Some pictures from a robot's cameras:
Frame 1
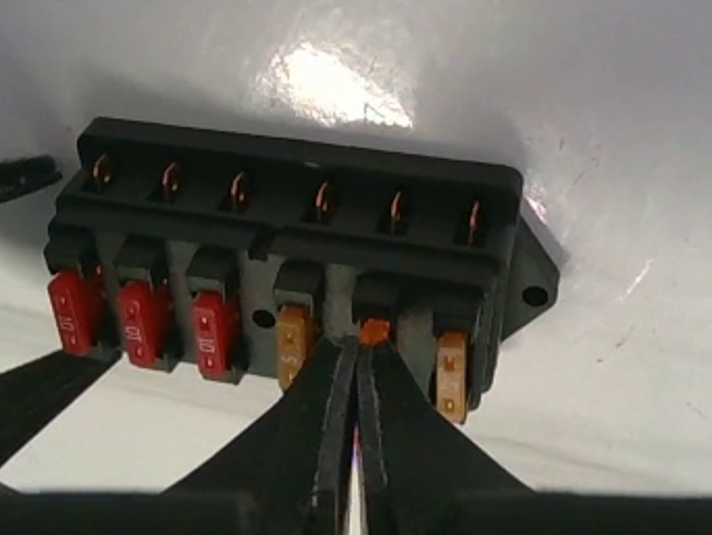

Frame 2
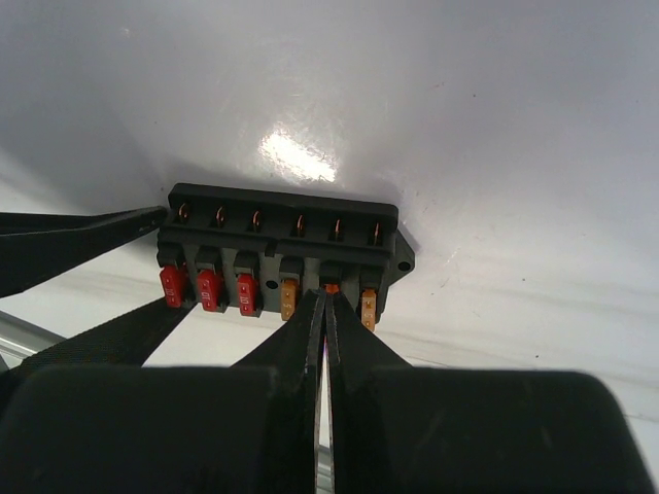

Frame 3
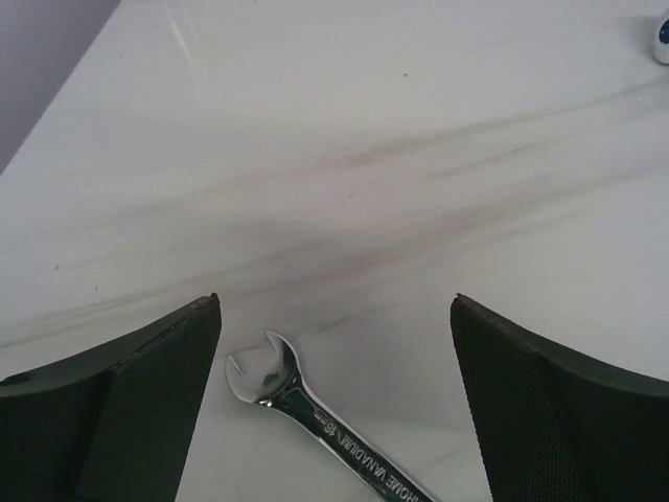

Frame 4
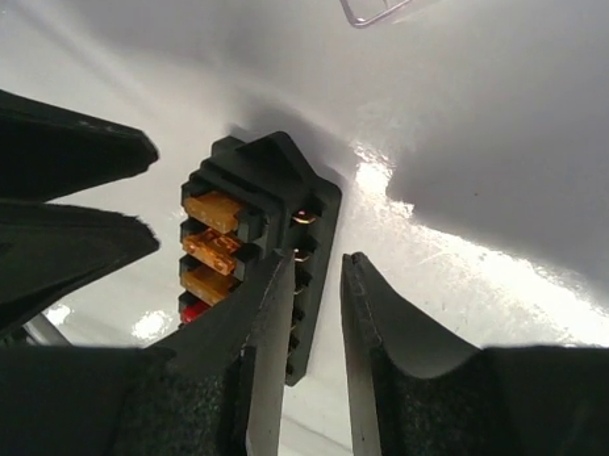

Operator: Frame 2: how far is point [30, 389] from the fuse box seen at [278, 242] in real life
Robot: The distance is about 122 mm.
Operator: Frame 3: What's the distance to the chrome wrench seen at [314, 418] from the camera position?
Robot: The camera is 183 mm from the chrome wrench seen at [314, 418].
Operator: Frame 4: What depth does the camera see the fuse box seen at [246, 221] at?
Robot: The fuse box seen at [246, 221] sits about 155 mm away.
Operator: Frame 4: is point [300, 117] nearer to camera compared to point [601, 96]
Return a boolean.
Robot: false
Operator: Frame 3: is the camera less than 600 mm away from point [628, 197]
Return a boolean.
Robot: true
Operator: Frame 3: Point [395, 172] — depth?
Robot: 253 mm from the camera.
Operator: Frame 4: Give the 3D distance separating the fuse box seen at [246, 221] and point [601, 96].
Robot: Just about 99 mm.
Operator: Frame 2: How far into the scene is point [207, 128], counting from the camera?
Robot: Somewhere near 150 mm.
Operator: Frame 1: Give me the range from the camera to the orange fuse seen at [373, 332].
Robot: Approximately 151 mm.
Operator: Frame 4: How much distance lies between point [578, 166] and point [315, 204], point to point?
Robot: That's roughly 79 mm.
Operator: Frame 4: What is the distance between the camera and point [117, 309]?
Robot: Roughly 307 mm.
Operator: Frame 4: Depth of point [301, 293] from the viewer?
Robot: I'd say 185 mm.
